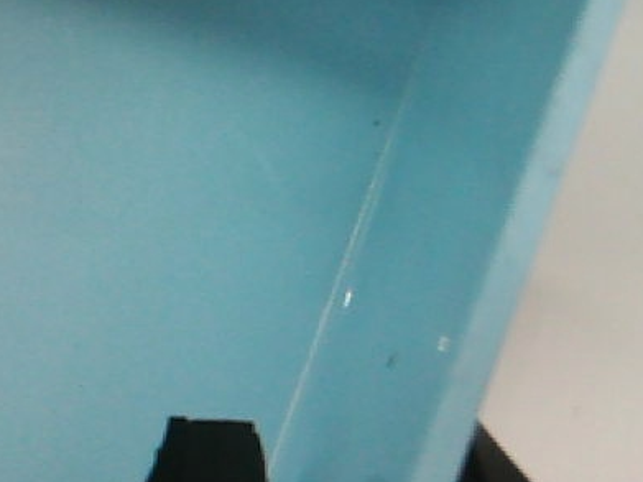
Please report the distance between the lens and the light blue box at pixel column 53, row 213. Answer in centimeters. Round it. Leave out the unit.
19

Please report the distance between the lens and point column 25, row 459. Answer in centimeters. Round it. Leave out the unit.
18

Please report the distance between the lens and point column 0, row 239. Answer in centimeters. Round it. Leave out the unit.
19

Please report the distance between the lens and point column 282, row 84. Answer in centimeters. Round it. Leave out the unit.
20

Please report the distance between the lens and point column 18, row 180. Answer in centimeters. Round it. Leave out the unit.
19

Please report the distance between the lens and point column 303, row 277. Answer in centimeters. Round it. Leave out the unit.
19

